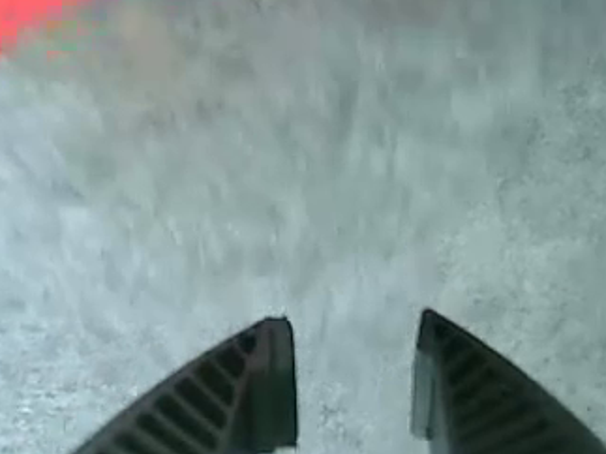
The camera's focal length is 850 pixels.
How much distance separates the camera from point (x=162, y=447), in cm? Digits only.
10.2
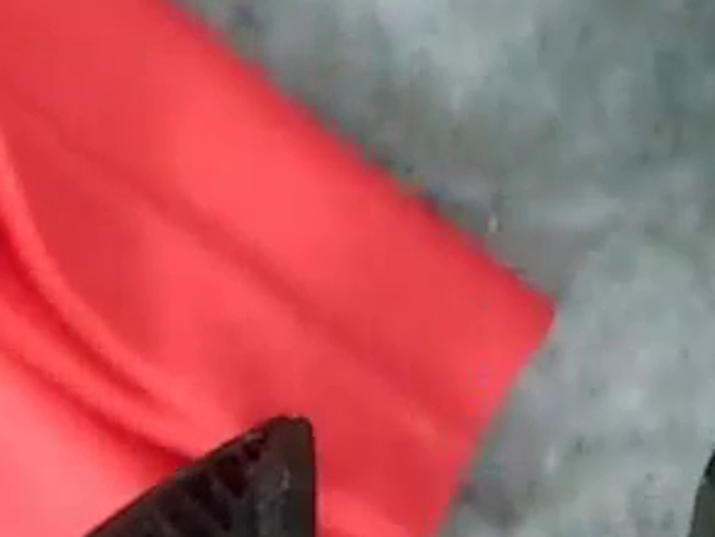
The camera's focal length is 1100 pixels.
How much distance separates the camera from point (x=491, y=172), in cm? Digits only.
14.6
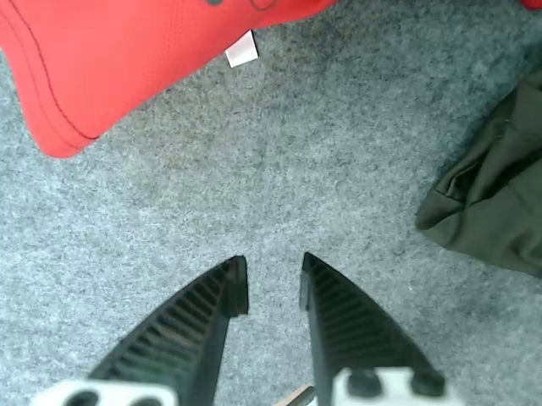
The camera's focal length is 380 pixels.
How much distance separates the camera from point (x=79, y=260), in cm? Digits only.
22.1
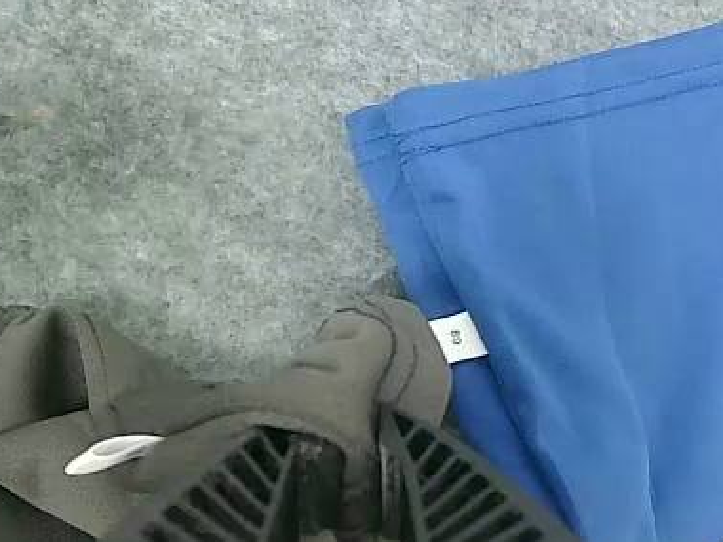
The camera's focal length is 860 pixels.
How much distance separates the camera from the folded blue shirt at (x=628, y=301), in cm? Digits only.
26.1
